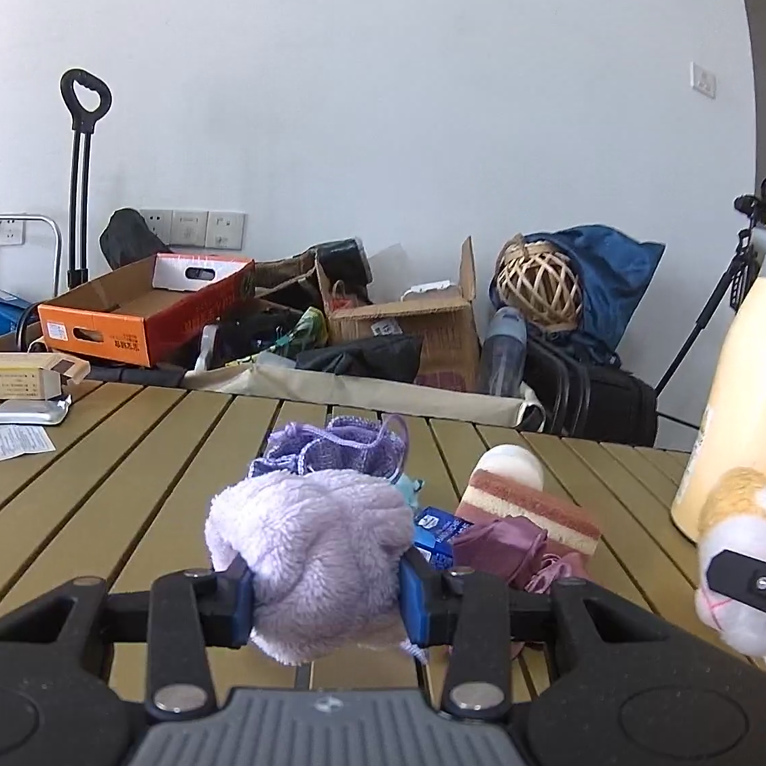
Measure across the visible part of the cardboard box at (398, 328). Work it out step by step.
True span ≈ 22.8 cm
Edges: (333, 342), (473, 313)
Apparent span = √((473 - 333)² + (342 - 313)²) = 143 px
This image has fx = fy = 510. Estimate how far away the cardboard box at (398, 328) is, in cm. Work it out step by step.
Distance from the camera = focal length · true span / apparent span = 510 · 22.8 / 143 = 81.3 cm
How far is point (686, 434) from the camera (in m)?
1.130
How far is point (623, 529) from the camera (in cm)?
39.5
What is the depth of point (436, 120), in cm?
98.2
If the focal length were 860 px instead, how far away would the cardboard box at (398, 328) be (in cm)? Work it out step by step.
Distance from the camera = focal length · true span / apparent span = 860 · 22.8 / 143 = 137.1 cm
